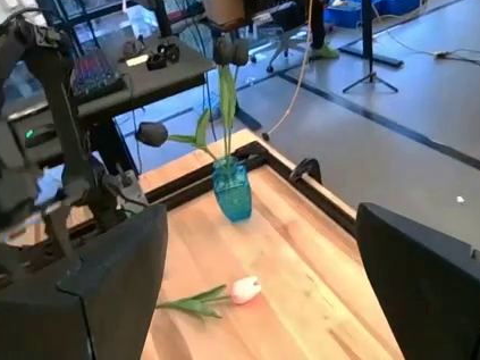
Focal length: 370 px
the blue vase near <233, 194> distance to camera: 0.691m
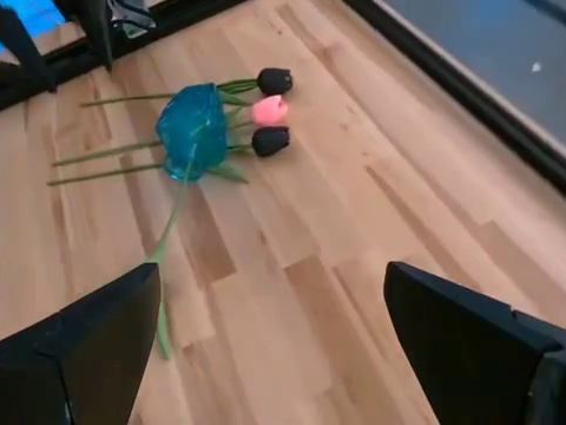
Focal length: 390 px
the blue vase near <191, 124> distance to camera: 0.423m
